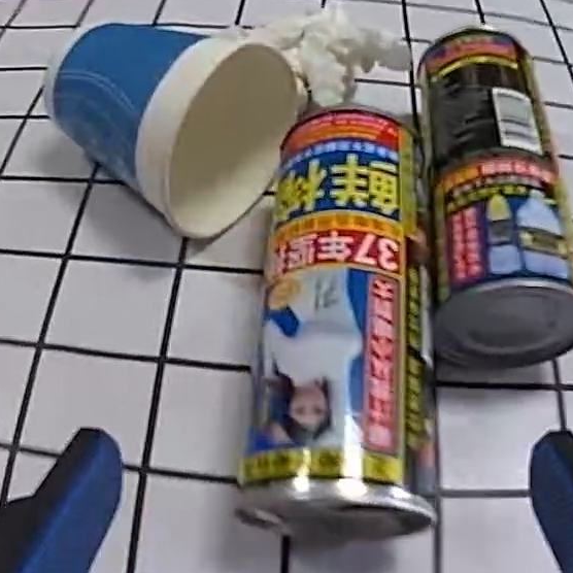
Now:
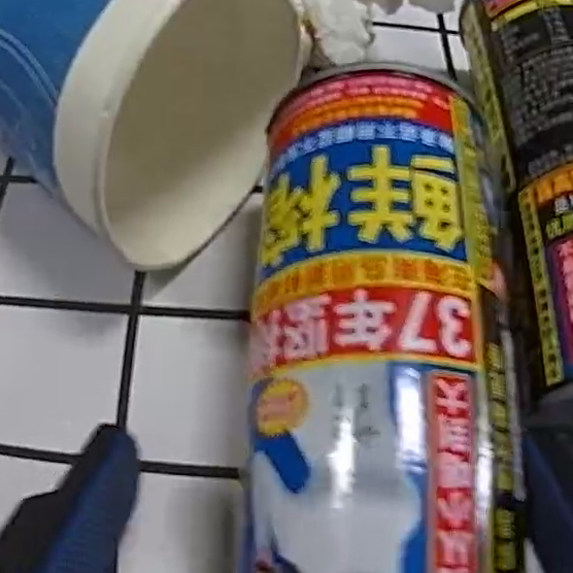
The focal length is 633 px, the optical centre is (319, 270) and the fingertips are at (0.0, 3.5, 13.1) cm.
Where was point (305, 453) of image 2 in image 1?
[296, 314]
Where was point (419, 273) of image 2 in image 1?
[369, 224]
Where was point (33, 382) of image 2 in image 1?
[109, 309]
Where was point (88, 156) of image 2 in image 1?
[158, 164]
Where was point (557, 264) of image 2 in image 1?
[450, 226]
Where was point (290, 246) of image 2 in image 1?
[293, 210]
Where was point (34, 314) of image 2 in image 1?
[111, 266]
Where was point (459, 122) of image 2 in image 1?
[403, 144]
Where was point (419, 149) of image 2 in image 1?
[376, 158]
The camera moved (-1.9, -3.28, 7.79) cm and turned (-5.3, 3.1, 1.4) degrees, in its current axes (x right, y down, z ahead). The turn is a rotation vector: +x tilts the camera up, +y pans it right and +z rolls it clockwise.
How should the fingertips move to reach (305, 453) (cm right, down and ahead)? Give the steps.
Match in image 1: (296, 314)
Lens distortion: small
With the camera's turn undone = (296, 314) rotated by (5.3, -3.1, -1.4) degrees = (262, 256)
Parallax in y = 256 − 453 = -197 px
Pixels from centre = 256 − 270 = -14 px
Depth = (focal length × move down − pixels from centre × move ahead) ÷ parallax = (633 × (-3.28) − (-14) × 7.79) ÷ (-197) = (-2076.24 − (-109.06)) ÷ (-197) = -1967.18 ÷ (-197) = 10.0 cm
Right of the camera = (x − centre x) × depth ÷ focal length = (305 − 319) × 10.0 ÷ 633 = -0.2 cm
Down from the camera = (y − centre y) × depth ÷ focal length = (453 − 270) × 10.0 ÷ 633 = 2.9 cm
From the fingertips = (right, down, depth) − fingertips = (-0.2, 2.9, 10.0) − (0.0, 3.5, 13.1) = (-0.2, -0.6, -3.1) cm
Between the fingers? maybe
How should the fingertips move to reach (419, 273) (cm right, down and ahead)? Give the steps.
Match in image 1: (369, 224)
Lens distortion: small
With the camera's turn undone = (369, 224) rotated by (5.3, -3.1, -1.4) degrees = (333, 164)
Parallax in y = 164 − 273 = -109 px
Pixels from centre = 164 − 270 = -106 px
Depth = (focal length × move down − pixels from centre × move ahead) ÷ parallax = (633 × (-3.28) − (-106) × 7.79) ÷ (-109) = (-2076.24 − (-825.74)) ÷ (-109) = -1250.5 ÷ (-109) = 11.5 cm
Right of the camera = (x − centre x) × depth ÷ focal length = (419 − 319) × 11.5 ÷ 633 = 1.8 cm
Down from the camera = (y − centre y) × depth ÷ focal length = (273 − 270) × 11.5 ÷ 633 = 0.1 cm
From the fingertips = (right, down, depth) − fingertips = (1.8, 0.1, 11.5) − (0.0, 3.5, 13.1) = (1.8, -3.4, -1.6) cm
Between the fingers? no
